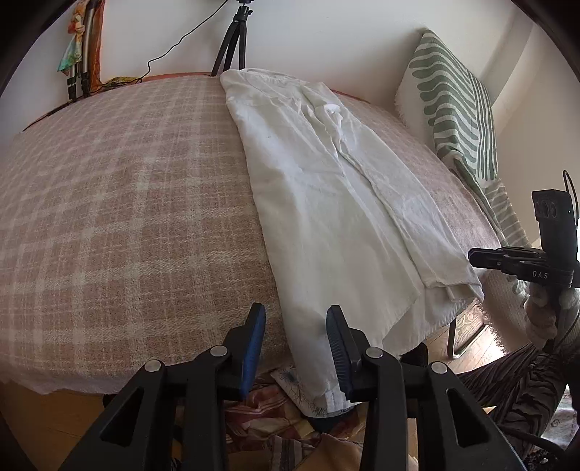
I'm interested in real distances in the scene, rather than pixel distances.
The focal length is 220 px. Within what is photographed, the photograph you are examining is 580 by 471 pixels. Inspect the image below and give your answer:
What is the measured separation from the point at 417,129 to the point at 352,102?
0.742 ft

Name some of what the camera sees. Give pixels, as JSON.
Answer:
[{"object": "tripod", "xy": [232, 40]}]

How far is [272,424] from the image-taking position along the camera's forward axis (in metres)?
0.362

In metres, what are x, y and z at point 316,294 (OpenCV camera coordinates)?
(0.016, 0.029, 0.144)

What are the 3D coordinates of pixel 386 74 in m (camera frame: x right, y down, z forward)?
(0.327, -0.619, 0.545)

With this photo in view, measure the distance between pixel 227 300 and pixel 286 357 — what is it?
0.050 meters

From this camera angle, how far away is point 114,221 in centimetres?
13.5

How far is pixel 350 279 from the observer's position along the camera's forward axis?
16.1cm

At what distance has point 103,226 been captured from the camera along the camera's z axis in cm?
12.9

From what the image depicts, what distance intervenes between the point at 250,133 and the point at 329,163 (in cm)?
9.2

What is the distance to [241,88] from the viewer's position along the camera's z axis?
291mm

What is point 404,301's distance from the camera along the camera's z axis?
16.0 centimetres

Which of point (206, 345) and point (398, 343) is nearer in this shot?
point (206, 345)

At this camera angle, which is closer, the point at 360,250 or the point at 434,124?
the point at 360,250

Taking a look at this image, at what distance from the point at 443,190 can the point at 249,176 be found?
0.360 metres

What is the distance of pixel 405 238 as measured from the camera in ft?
0.666

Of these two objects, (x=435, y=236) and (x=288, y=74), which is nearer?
(x=435, y=236)

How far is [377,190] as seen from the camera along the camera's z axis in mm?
239
